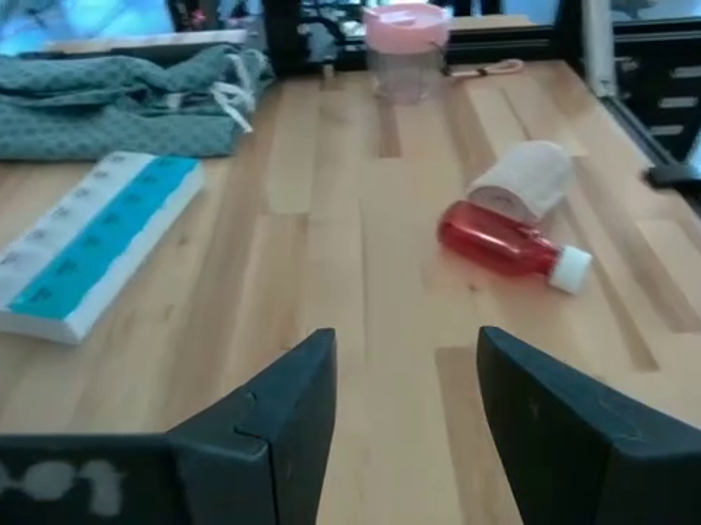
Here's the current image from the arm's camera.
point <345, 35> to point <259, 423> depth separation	22.8 inches
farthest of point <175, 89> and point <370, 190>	Point <175, 89>
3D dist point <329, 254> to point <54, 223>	8.3 inches
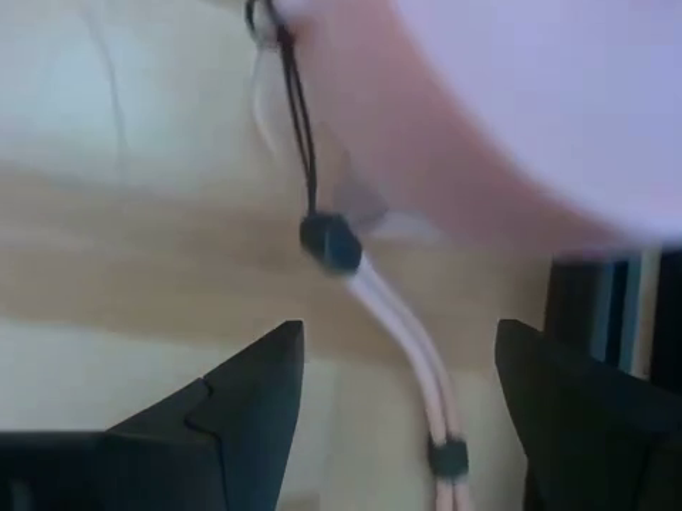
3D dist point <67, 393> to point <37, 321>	0.7 inches
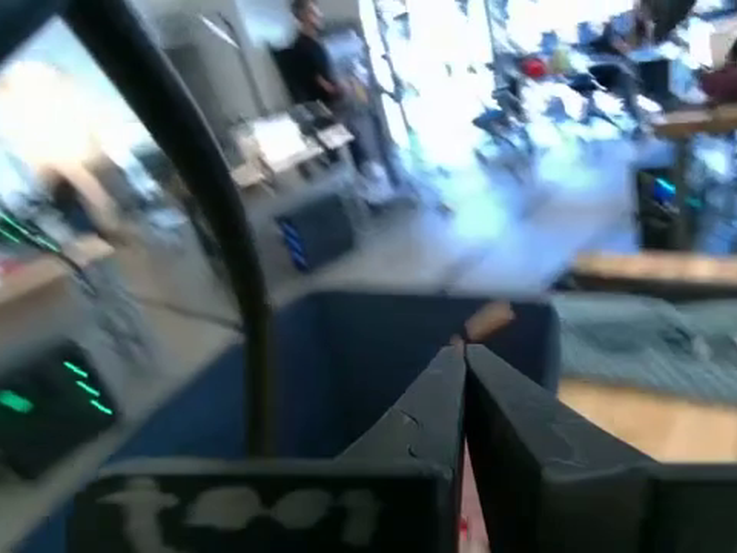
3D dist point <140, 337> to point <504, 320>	121.0 inches
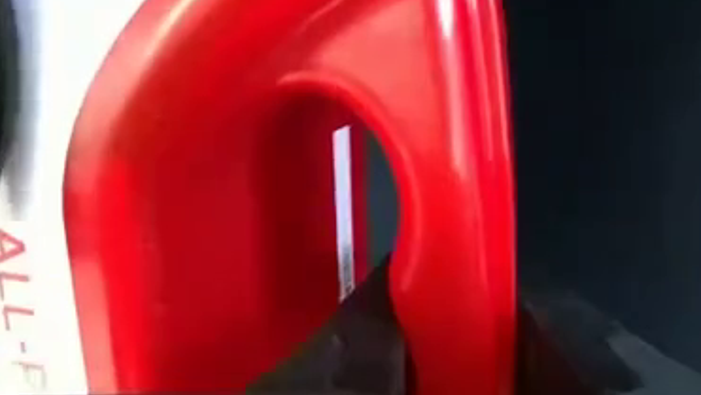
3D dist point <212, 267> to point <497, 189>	2.0 inches
